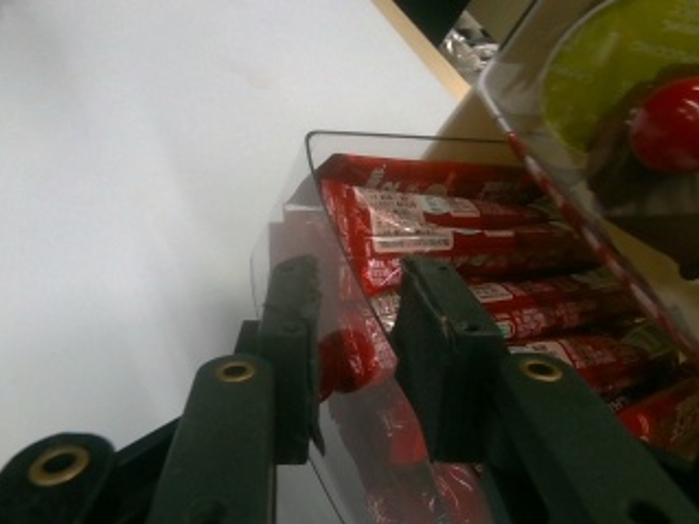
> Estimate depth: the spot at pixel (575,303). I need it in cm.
17.4
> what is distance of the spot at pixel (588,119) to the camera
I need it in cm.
14.0
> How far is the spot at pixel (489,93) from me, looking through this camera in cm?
15.1
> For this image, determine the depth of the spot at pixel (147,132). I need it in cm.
22.7
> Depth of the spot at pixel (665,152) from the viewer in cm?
9.7
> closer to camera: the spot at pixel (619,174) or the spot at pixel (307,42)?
spot at pixel (619,174)
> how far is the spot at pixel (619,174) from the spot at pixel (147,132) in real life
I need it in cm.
20.1
